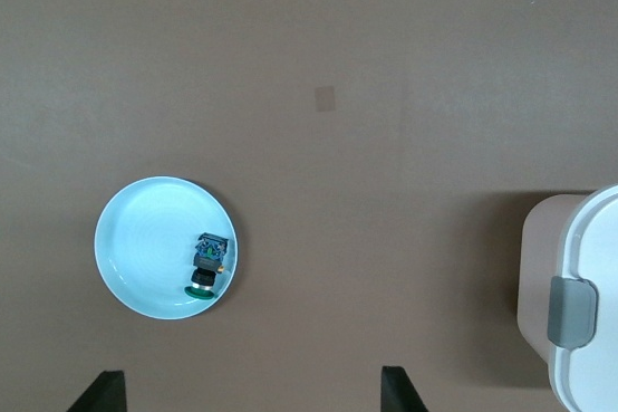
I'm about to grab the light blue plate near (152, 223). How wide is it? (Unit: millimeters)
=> 182
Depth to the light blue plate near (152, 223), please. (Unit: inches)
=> 22.0
